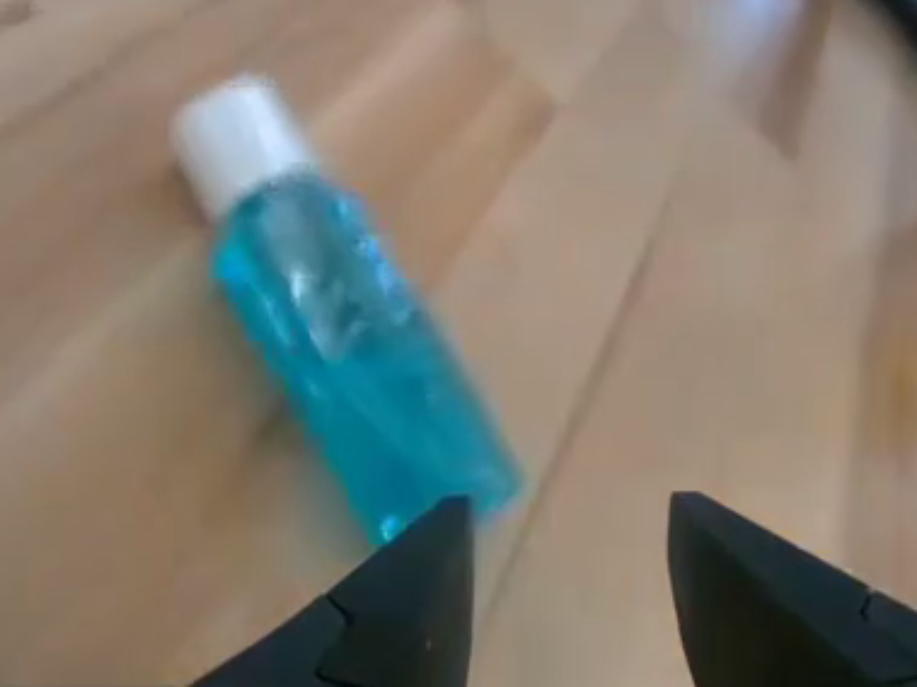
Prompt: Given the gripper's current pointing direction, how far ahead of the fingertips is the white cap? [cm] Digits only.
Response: 4.6

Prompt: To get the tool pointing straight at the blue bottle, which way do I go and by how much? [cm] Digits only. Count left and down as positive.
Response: +4.3, -2.3

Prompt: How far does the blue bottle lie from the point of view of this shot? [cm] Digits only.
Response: 13.4

